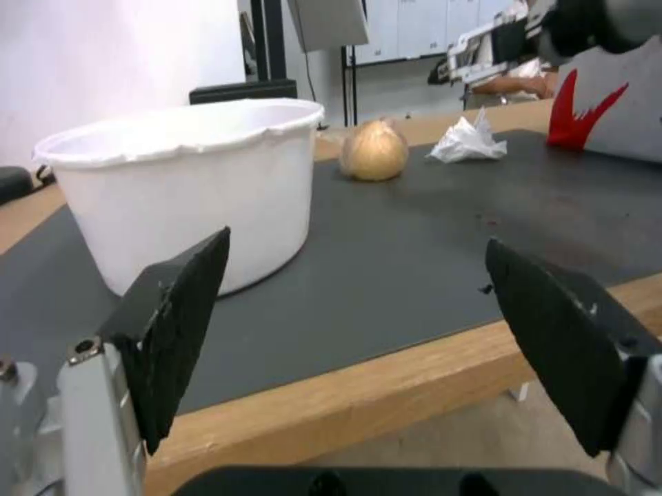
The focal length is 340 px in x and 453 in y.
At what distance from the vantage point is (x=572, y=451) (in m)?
1.039

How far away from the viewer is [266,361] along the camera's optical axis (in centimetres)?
20.3

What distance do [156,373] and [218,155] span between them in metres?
0.150

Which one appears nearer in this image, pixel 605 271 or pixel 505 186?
pixel 605 271

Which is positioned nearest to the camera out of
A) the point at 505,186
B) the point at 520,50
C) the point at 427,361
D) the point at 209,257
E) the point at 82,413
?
the point at 82,413

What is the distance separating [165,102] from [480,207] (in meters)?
0.665

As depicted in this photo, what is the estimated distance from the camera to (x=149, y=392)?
7.9cm

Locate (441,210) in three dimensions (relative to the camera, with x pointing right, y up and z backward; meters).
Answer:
(0.119, 0.031, -0.357)

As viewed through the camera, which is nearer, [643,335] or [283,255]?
[643,335]

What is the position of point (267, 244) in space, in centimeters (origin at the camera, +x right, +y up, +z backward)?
(-4.9, 0.3, -26.2)

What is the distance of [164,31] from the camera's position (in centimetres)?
68.3

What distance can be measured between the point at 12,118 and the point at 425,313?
857 mm

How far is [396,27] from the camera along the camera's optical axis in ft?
9.411

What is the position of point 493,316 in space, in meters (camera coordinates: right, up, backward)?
(0.107, -0.033, -0.219)

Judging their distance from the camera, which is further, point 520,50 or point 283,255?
point 520,50

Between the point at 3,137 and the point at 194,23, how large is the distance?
419 millimetres

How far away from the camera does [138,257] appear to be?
0.236 m

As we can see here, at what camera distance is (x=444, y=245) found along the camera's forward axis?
297 mm

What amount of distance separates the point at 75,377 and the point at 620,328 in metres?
0.120

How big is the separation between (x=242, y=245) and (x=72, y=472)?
0.196 m

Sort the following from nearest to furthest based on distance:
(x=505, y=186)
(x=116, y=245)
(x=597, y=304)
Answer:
(x=597, y=304) < (x=116, y=245) < (x=505, y=186)

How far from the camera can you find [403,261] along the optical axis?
28.2 centimetres

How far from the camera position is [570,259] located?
26.2cm
